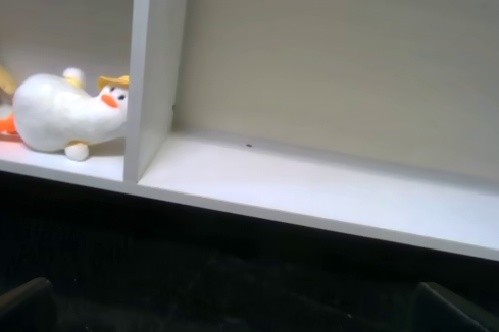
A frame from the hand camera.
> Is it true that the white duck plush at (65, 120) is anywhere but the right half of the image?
Yes
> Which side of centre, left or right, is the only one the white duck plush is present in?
Left
